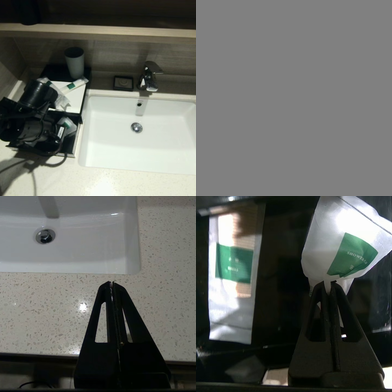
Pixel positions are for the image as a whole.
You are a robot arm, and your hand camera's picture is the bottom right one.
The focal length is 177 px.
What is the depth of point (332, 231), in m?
0.107
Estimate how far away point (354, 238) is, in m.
0.107
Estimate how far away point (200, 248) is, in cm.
14.0
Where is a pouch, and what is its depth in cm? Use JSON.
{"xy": [348, 247], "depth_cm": 10.8}
